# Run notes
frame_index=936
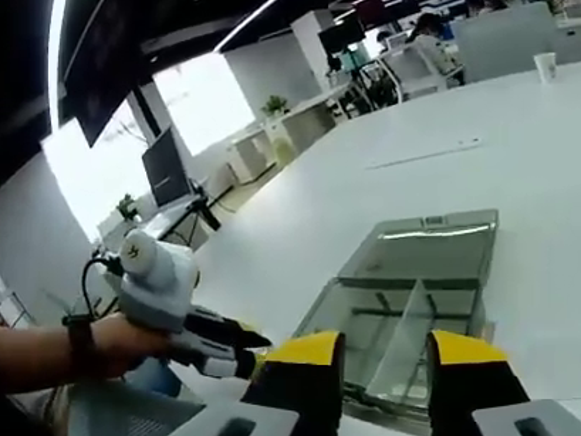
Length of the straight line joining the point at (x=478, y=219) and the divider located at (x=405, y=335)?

6.5 inches or so.

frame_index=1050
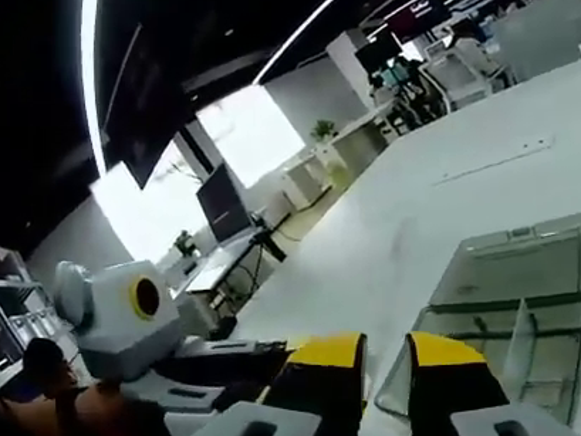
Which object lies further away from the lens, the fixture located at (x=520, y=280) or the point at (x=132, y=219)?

Farther: the point at (x=132, y=219)

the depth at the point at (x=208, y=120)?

197.5 inches, roughly.

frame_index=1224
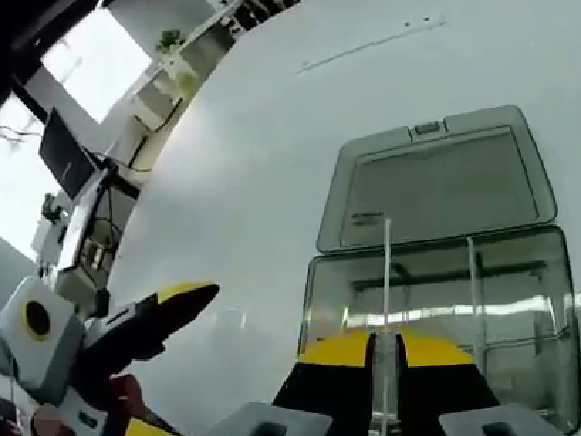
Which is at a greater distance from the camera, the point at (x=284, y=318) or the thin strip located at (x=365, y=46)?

The thin strip located at (x=365, y=46), I'd say.

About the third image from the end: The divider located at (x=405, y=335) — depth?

Roughly 8.6 inches.

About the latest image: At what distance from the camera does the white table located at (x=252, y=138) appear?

Depth: 18.3 inches.

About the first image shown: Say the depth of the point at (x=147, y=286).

Close to 8.8 inches.

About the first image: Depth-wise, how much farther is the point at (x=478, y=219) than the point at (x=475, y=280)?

Around 3.0 inches, I think.

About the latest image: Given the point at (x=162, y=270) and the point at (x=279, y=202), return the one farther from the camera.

the point at (x=162, y=270)

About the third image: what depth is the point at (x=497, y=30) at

Close to 10.4 inches.

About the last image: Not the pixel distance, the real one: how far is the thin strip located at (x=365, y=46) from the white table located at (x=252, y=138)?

Close to 9.4 inches.

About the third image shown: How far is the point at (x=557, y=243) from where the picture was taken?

It's about 4.4 inches away.

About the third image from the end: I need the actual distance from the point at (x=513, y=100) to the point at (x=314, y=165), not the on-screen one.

It comes to 24.7 inches.

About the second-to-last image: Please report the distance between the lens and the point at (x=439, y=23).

The point at (x=439, y=23) sits about 84.3 inches away.

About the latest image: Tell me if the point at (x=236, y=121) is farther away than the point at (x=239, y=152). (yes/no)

yes

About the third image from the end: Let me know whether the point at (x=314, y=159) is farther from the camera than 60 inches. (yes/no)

no

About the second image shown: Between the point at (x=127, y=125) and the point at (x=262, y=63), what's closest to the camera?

The point at (x=127, y=125), by the look of it.

